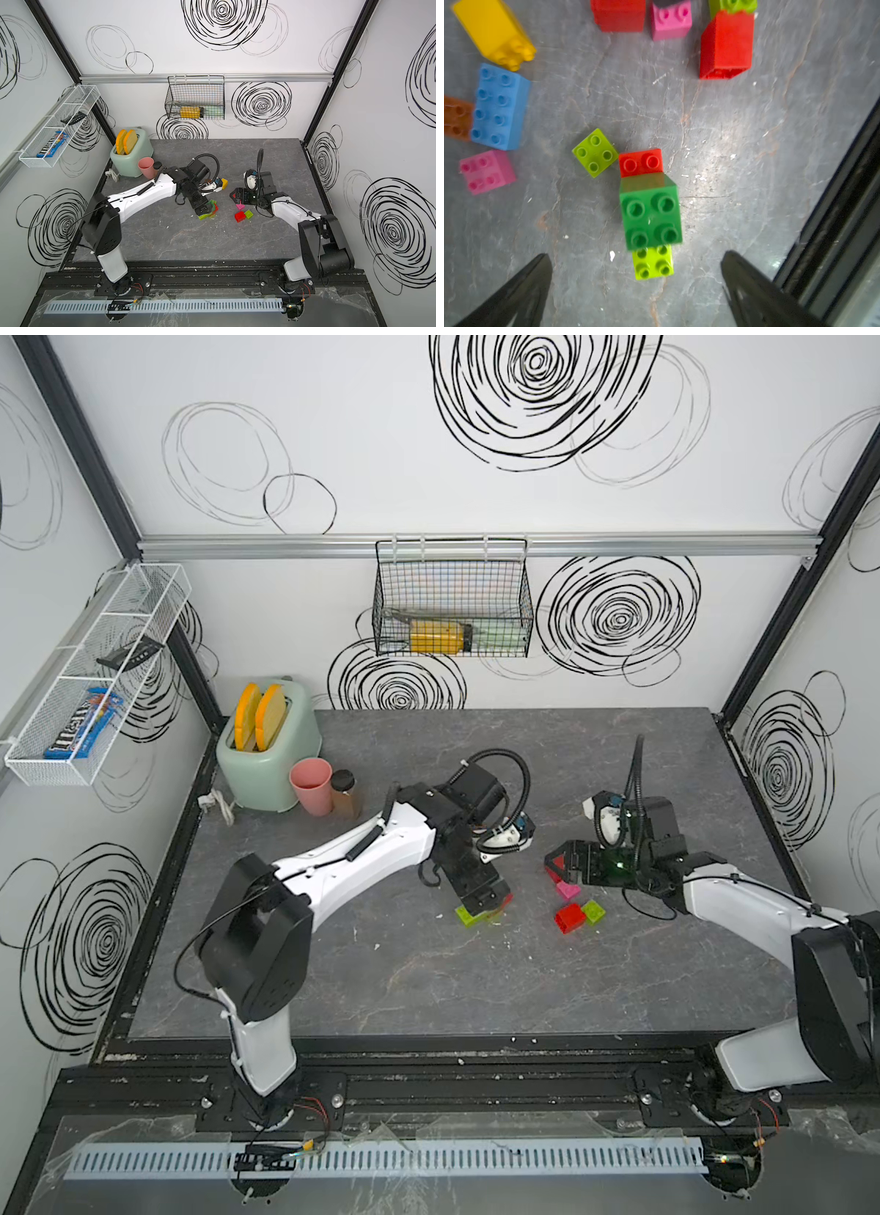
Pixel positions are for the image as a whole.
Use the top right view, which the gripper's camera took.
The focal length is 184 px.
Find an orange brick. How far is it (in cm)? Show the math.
Location: (452, 117)
Endpoints: (448, 136), (458, 98)
Size in the image = √((458 - 448)² + (136 - 98)²) = 39 px
Physical size ≈ 3.2 cm
Depth = focal length × physical size / size in the image = 184 × 3.2 / 39 = 15.1 cm
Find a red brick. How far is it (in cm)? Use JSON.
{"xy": [619, 14], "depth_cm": 14.7}
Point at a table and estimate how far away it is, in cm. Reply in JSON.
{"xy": [743, 170], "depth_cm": 19.8}
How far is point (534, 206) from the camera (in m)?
0.194
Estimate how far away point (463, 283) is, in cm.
20.3
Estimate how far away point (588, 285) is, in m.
0.210
